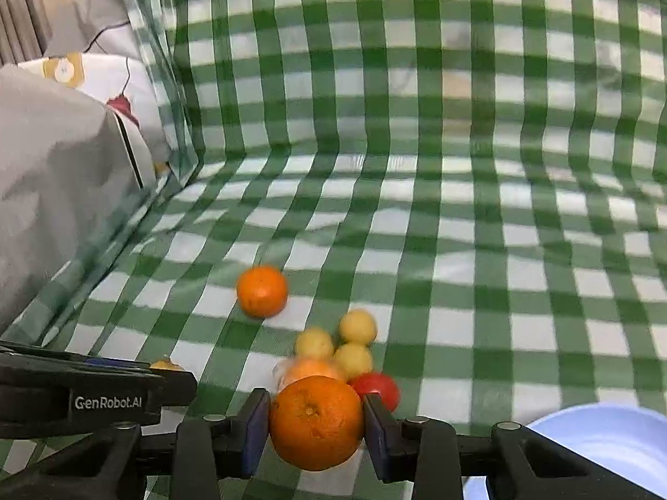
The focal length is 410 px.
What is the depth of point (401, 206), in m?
0.391
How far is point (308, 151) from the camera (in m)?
0.492
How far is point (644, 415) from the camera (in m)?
0.183
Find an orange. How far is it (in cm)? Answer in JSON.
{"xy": [315, 417], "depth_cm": 12.6}
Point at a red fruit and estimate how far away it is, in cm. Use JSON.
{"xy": [368, 383], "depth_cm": 24.4}
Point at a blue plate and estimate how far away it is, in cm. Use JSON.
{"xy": [633, 443], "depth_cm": 18.4}
